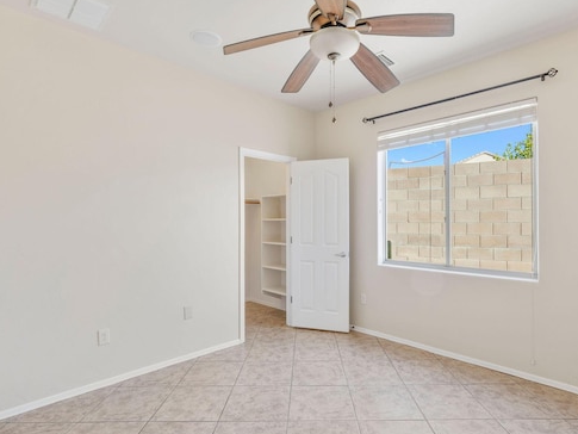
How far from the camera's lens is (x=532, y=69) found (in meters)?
2.45

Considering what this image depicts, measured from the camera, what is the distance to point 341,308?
364 cm

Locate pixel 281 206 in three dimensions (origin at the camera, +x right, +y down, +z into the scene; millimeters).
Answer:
(-94, -149, 5076)

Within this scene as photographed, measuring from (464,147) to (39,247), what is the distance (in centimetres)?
353

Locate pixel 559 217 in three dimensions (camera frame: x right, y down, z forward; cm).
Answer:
(206, 1, 230)

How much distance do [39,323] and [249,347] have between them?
172cm

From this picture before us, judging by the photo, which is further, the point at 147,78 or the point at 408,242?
the point at 408,242

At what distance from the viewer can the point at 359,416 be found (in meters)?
1.99

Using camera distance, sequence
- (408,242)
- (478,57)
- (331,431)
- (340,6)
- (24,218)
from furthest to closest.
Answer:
(408,242) > (478,57) > (24,218) > (331,431) > (340,6)

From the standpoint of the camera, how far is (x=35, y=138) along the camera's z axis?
7.67 feet

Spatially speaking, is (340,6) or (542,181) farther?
(542,181)

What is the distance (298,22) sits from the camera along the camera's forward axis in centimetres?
231

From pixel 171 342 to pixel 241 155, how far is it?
1.95m

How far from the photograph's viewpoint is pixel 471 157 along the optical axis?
9.51 ft

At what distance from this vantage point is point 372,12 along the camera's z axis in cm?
220

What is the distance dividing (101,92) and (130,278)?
1481 millimetres

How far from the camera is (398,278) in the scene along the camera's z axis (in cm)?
332

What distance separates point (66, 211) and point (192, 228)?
0.97 metres

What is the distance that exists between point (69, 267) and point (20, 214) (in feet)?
1.52

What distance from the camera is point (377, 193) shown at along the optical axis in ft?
11.5

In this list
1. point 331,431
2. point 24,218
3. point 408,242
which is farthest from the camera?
point 408,242

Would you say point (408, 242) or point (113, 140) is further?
point (408, 242)

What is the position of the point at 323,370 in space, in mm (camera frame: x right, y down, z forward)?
(304, 1318, 2682)
